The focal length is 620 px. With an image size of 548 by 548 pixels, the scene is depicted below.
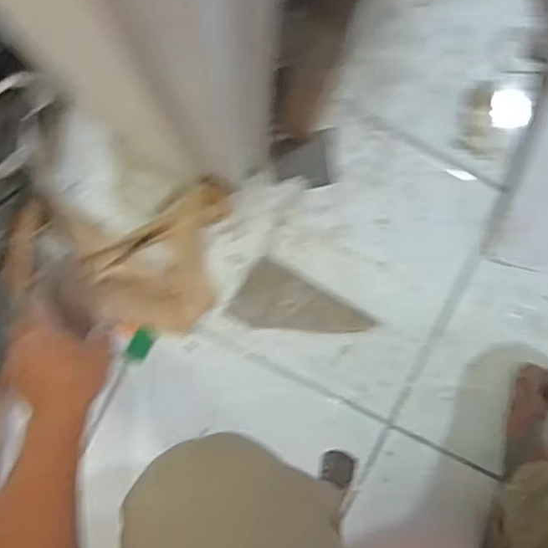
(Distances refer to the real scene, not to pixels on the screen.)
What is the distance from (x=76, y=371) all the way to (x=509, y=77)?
0.555 meters

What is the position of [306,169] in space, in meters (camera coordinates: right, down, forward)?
(0.038, -0.118, 0.709)

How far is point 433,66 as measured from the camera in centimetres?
70.7

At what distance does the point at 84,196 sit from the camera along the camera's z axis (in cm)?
69.0

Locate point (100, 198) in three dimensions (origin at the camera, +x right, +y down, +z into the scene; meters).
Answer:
(-0.189, -0.082, 0.695)

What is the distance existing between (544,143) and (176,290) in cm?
44.5

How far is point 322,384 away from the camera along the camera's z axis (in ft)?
2.302

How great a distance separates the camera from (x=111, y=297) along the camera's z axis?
0.680 metres

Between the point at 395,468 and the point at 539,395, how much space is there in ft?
0.622

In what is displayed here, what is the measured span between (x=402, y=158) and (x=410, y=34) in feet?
0.454

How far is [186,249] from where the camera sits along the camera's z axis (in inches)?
27.47

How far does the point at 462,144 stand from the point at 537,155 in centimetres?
8.5

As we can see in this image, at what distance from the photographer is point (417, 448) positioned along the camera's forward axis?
0.709 m

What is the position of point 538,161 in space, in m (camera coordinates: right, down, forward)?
(0.301, -0.127, 0.697)

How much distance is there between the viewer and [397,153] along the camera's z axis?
715 millimetres

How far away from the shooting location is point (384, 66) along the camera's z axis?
0.714m

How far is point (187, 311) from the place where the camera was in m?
0.698

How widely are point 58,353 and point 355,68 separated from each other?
17.44 inches
